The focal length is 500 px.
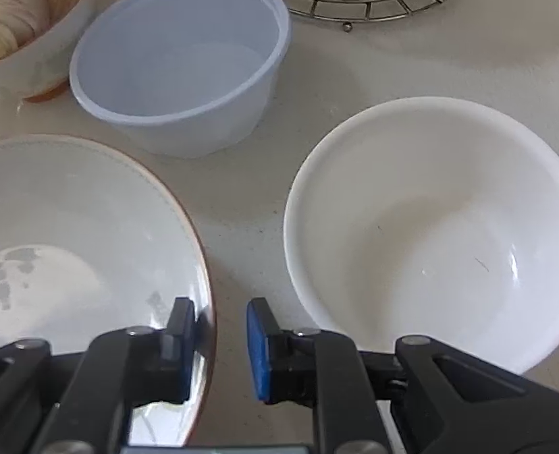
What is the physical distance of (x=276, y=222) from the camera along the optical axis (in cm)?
23.7

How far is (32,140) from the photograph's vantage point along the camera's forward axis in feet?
0.589

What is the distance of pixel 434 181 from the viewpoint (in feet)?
0.714

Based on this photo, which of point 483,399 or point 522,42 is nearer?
point 483,399

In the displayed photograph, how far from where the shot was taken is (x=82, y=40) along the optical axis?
0.816ft

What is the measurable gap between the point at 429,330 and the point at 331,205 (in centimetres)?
6.8

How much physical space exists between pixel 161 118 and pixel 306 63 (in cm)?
10.7

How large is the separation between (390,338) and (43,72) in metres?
0.231

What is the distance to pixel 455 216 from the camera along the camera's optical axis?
220 mm

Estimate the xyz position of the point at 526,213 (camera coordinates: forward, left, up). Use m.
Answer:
(0.195, -0.106, 0.004)

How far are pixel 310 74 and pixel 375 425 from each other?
241mm

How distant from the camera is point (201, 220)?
0.242 meters

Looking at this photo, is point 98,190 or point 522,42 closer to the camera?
point 98,190

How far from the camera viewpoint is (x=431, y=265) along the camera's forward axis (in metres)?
0.215

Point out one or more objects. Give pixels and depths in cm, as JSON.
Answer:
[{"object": "empty white bowl", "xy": [437, 232], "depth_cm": 22.1}]

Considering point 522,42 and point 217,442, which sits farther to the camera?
point 522,42

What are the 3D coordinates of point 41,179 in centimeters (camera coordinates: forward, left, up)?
(18.5, 9.6, 1.8)

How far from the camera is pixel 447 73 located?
268mm
